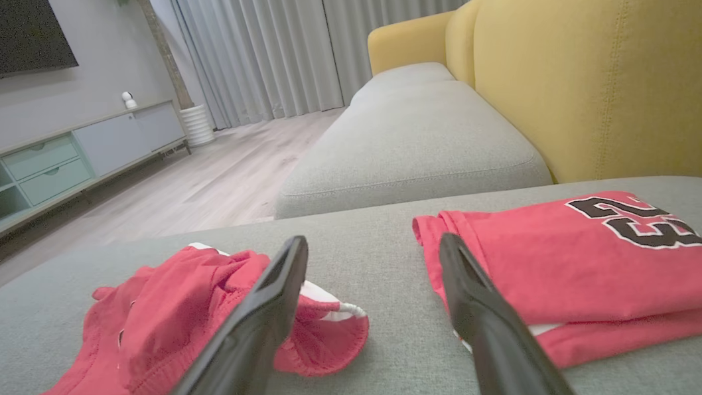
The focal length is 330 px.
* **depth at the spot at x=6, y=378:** 284 mm
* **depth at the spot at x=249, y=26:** 3712 mm
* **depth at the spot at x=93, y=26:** 2797 mm
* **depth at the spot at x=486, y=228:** 270 mm
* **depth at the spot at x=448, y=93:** 1187 mm
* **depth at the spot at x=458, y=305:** 82 mm
